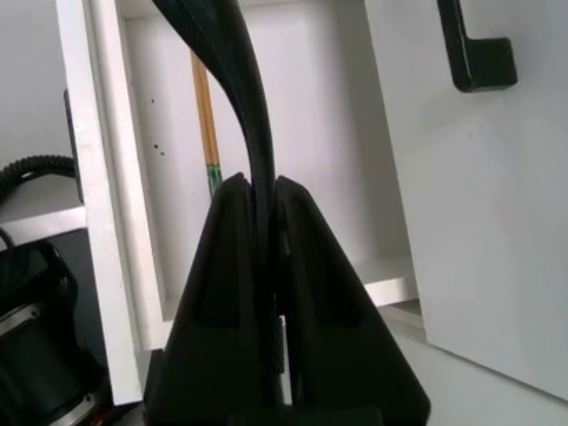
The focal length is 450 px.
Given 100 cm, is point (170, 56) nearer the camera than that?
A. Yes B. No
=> A
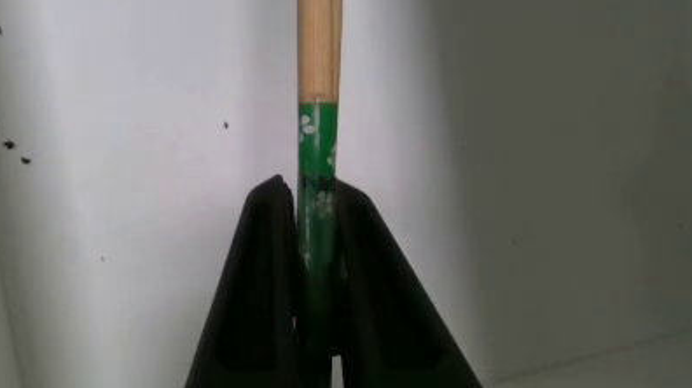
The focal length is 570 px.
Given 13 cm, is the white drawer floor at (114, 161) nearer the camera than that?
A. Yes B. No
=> B
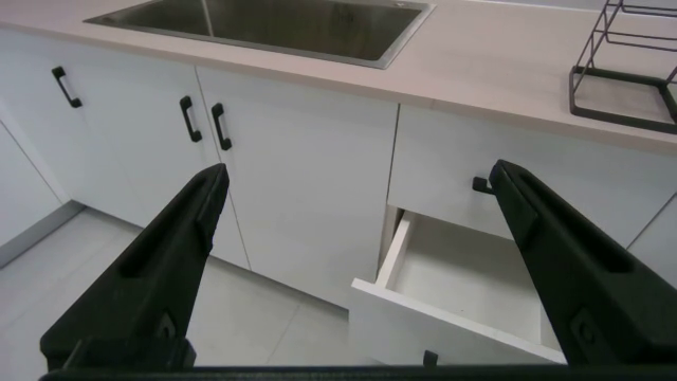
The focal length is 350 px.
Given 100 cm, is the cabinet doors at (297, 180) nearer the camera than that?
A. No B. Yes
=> B
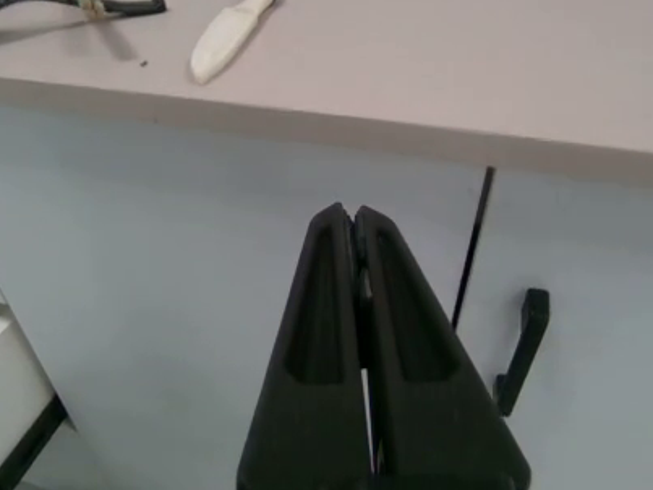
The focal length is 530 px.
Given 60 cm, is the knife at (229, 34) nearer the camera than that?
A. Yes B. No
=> A
